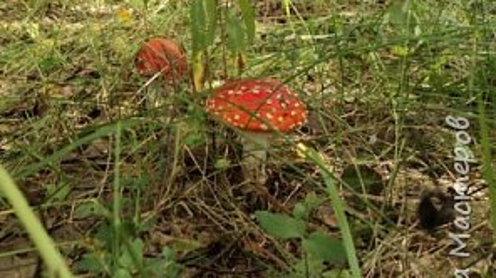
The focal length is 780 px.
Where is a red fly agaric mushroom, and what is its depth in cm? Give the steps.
Position in the image: (257, 116)
Endpoints: (237, 79), (263, 181)
Size in the image = sqrt((263 - 237)**2 + (181 - 79)**2) = 105 px
Physical size ~ 10.0 cm
Depth = focal length * physical size / size in the image = 780 * 10.0 / 105 = 74.3 cm
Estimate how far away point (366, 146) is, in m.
0.79
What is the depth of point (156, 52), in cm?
89.8
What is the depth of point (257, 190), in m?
0.74
